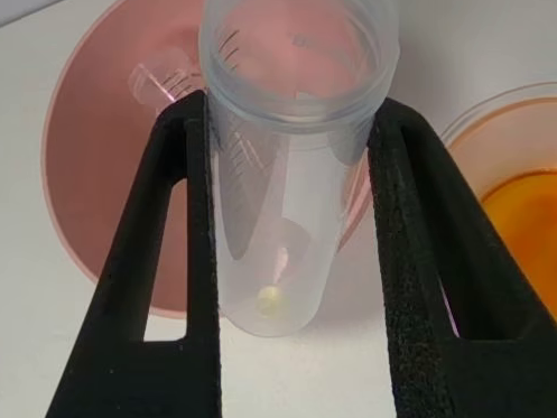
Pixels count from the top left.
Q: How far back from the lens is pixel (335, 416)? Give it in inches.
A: 12.9 in
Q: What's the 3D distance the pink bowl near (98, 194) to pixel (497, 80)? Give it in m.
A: 0.188 m
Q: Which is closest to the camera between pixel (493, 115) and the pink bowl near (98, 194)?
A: pixel (493, 115)
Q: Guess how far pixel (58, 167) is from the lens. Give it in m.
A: 0.313 m
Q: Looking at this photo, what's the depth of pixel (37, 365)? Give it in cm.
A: 38.2 cm
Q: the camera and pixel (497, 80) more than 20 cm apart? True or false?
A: true
